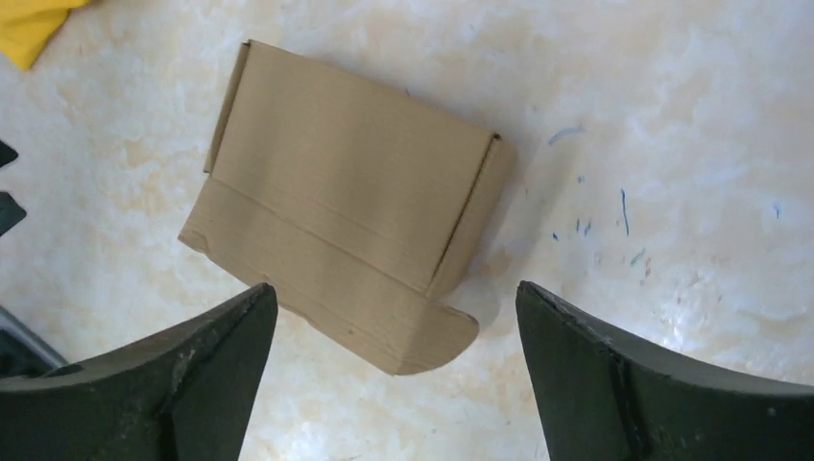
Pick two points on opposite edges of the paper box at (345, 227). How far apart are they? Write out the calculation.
True span: about 14.1 cm
Edge pixels: (311, 324), (395, 90)
Span in the image = sqrt((395 - 311)^2 + (324 - 90)^2) = 249 px
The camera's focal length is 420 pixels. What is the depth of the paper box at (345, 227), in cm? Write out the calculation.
Depth = focal length * true span / span in the image = 420 * 14.1 / 249 = 23.8 cm
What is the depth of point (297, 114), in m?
0.249
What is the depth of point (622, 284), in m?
0.229
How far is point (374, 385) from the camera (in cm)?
29.3
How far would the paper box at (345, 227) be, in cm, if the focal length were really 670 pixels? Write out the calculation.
Depth = focal length * true span / span in the image = 670 * 14.1 / 249 = 37.9 cm
